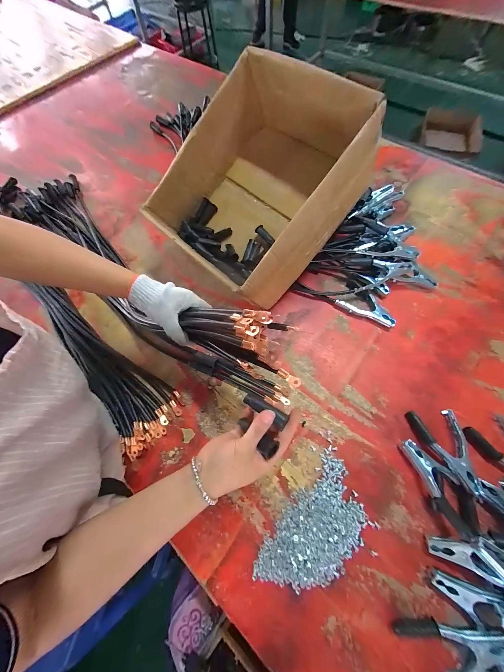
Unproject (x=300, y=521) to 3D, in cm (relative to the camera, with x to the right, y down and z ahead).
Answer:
(8.4, 32.6, 40.6)

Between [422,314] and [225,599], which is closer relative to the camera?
[225,599]

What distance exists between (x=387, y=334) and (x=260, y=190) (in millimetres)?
483

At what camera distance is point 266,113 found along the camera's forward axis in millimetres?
579

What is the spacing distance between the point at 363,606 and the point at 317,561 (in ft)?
0.310

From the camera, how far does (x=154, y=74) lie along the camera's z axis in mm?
1104

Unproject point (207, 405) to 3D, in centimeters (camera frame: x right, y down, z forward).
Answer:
(-9.7, 15.0, 50.2)

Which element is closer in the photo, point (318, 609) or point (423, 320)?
point (318, 609)

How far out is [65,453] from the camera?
226 millimetres

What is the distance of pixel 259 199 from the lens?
0.610 m

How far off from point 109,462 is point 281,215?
63.5 centimetres

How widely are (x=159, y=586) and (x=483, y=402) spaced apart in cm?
154.2

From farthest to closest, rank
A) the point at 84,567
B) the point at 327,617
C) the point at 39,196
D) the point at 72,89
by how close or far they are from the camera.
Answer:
1. the point at 72,89
2. the point at 39,196
3. the point at 327,617
4. the point at 84,567

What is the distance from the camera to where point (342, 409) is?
1.578ft

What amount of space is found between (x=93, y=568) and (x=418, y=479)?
1.664ft

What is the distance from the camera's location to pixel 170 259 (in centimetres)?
68.5

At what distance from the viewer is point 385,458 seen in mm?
443

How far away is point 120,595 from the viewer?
82.6 cm

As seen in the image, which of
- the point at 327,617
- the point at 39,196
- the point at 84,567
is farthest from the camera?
the point at 39,196

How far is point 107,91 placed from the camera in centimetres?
111.1

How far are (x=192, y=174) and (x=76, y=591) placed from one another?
0.729m

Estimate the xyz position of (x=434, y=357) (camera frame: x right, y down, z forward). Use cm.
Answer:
(40.5, 4.9, 51.3)

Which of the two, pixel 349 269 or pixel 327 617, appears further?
pixel 349 269
